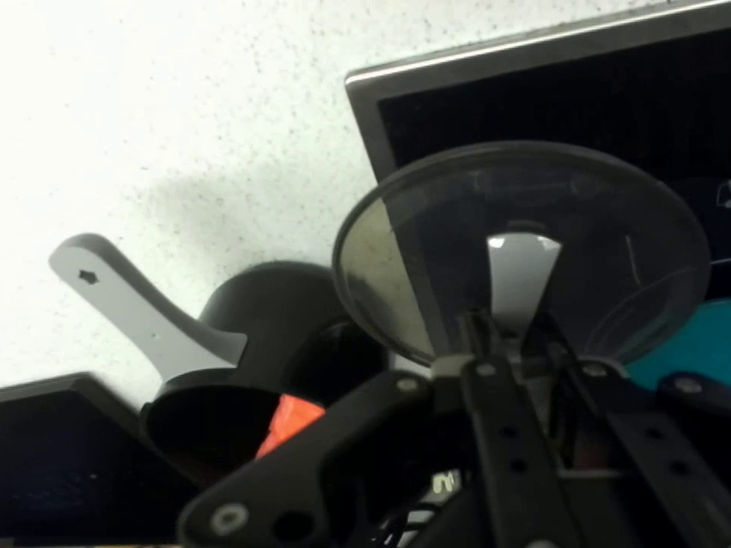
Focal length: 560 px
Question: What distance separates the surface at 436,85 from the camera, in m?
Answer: About 0.20 m.

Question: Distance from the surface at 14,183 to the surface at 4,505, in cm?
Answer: About 41 cm.

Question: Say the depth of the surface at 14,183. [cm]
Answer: About 28 cm.

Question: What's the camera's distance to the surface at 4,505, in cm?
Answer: About 55 cm.

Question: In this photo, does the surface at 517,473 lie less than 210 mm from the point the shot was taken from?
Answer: Yes.

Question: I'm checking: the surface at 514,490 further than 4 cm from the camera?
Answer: Yes.

